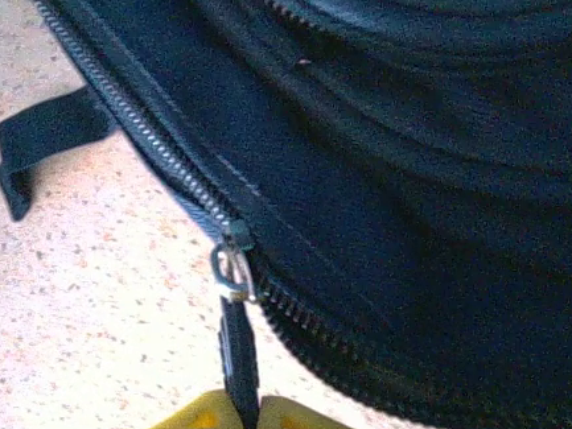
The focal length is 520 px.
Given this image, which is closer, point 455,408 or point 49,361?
point 455,408

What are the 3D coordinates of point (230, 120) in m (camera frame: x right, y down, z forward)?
(-0.014, -0.023, 0.126)

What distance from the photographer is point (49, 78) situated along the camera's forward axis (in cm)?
21.5

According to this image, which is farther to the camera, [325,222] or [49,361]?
[49,361]

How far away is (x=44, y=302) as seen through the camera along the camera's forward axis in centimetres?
22.5

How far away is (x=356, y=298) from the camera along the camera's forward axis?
0.374 feet

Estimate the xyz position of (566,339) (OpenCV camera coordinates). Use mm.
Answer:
(59, 27, 113)

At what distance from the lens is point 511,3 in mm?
116

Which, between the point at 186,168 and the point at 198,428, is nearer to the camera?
the point at 198,428

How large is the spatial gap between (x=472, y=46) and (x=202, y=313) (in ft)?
0.388

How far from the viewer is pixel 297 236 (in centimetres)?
11.5

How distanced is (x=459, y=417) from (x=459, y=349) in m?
0.017

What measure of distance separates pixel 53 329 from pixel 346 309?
0.539 ft

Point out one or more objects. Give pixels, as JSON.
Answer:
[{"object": "metal slider", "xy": [234, 264]}]

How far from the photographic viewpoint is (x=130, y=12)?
132 mm

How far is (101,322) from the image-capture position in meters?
0.207

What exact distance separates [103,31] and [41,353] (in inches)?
6.44

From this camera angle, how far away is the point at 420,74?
127 millimetres
